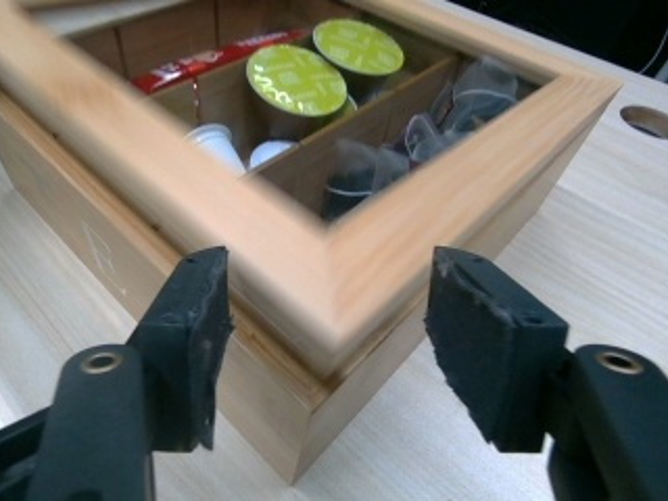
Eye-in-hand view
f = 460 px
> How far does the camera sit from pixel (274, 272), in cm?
Maybe 12.2 centimeters.
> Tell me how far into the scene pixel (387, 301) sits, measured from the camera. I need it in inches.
4.9 inches from the camera.
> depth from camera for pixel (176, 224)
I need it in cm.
That's 13.4 centimeters.
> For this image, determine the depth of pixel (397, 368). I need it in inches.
The depth is 8.2 inches.
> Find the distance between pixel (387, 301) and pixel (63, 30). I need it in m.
Estimated: 0.220 meters.
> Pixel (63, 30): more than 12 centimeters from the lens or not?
yes
